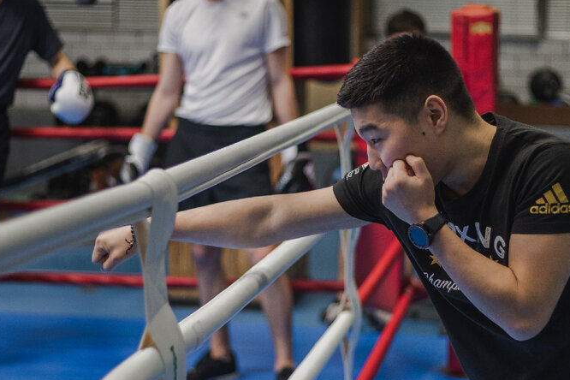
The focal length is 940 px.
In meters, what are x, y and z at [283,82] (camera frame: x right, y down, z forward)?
(0.00, -0.42, 3.72)

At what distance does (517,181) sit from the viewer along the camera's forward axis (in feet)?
4.69

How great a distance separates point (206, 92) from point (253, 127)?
237mm

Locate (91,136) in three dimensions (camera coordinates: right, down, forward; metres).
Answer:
(-0.83, -0.23, 4.03)

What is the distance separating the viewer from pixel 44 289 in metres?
5.19

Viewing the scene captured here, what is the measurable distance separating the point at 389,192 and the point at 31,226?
0.63 meters

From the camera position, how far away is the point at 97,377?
3647mm

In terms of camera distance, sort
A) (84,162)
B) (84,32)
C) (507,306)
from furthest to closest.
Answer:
(84,32), (84,162), (507,306)

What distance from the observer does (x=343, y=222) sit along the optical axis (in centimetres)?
177

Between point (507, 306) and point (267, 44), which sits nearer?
point (507, 306)

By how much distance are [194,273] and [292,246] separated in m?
2.92

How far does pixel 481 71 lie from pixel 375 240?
1.22 metres

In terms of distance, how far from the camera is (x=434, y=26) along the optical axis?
9147mm

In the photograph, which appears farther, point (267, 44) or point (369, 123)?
point (267, 44)

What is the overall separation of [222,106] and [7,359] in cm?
139

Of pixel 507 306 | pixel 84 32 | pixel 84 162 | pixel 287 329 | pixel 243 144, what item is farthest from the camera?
pixel 84 32

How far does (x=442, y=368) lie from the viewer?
3.83 m

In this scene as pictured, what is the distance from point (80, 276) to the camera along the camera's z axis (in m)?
4.00

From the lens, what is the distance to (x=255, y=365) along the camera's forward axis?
3.89 metres

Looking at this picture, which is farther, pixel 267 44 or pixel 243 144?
pixel 267 44

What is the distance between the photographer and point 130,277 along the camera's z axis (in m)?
3.93

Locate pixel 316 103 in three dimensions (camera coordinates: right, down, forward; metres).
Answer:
(0.26, -0.72, 7.85)

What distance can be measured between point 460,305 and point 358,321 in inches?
49.7
